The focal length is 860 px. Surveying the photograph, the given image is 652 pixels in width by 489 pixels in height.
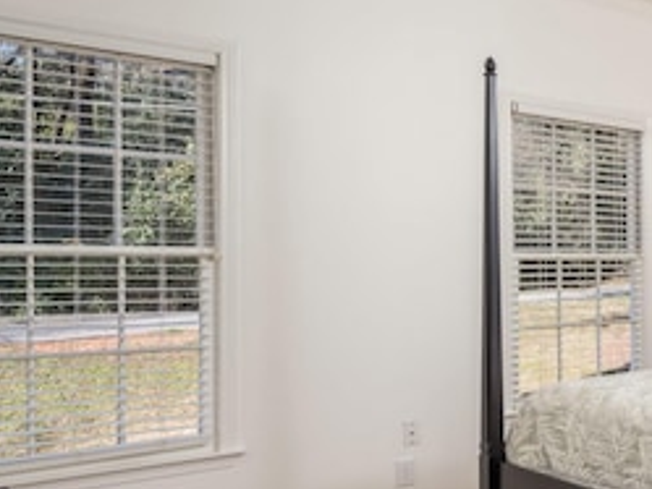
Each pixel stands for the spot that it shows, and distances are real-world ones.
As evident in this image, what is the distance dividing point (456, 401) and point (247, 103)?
1.59 metres

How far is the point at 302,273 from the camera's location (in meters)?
3.53

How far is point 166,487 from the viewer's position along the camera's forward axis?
10.7ft

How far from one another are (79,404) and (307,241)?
3.32 ft

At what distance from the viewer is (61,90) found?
318 centimetres

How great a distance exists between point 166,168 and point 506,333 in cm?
177

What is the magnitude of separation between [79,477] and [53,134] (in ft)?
3.82

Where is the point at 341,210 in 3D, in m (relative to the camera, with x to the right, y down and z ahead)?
(0.08, -0.14, 3.63)

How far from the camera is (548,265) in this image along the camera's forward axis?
420 centimetres

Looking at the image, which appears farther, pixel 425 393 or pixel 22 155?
pixel 425 393

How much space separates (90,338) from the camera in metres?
3.20

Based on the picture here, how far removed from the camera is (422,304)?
12.5ft

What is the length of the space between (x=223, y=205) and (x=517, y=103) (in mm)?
1552

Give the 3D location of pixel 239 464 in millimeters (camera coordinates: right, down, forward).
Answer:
(-305, 836, 3387)

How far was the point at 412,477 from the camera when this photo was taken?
376 centimetres

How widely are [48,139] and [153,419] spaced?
104 cm

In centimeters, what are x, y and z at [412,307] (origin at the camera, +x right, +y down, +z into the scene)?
(39, 28, 378)

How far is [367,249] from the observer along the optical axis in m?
3.68

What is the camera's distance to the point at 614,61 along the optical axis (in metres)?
4.38
